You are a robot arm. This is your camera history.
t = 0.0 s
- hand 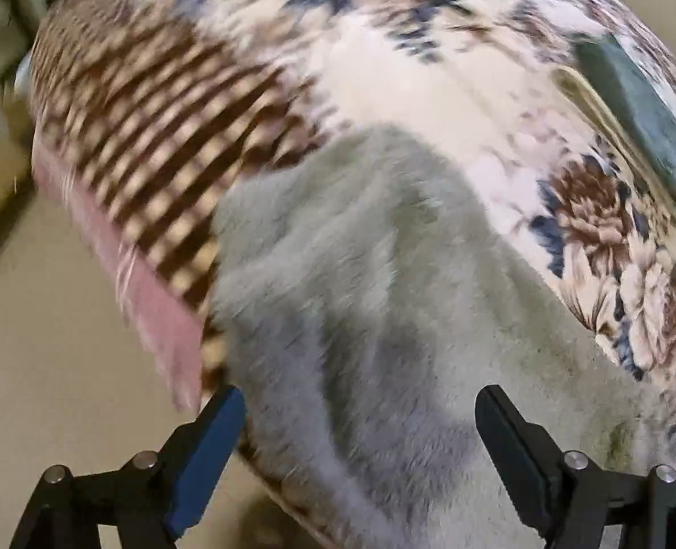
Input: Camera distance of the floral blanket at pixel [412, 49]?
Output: about 0.304m
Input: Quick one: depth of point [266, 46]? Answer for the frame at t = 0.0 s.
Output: about 0.278m
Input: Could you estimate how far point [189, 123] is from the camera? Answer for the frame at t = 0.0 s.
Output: about 0.241m
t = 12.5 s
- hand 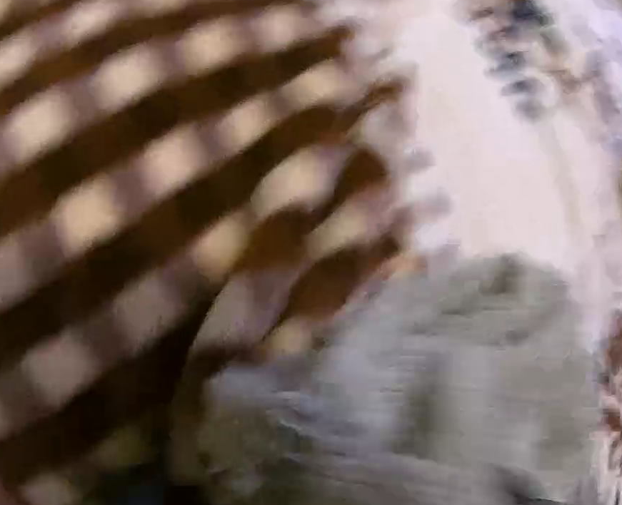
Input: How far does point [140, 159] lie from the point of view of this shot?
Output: about 0.115m
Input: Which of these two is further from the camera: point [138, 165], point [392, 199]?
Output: point [392, 199]
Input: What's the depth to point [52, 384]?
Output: about 0.091m
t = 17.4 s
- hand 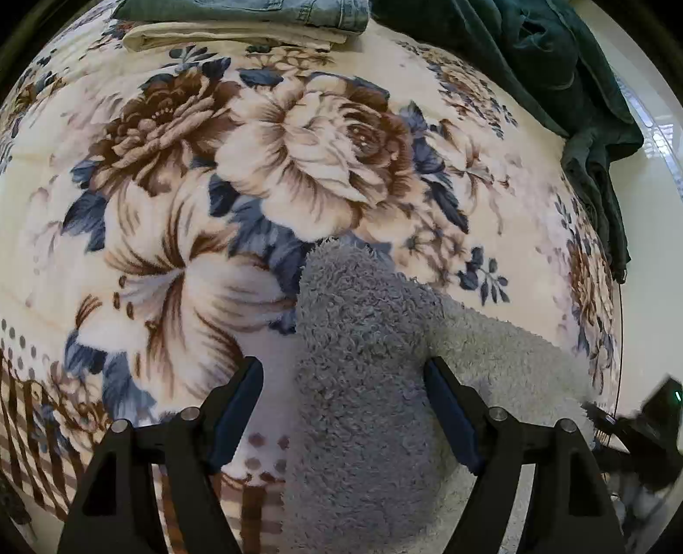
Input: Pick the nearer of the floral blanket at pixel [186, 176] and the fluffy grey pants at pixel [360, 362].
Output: the fluffy grey pants
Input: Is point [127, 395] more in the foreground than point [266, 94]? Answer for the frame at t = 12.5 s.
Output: yes
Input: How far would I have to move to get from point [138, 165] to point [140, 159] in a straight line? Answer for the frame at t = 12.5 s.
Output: about 0.002m
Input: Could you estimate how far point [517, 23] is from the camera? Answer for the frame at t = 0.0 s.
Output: about 0.374m
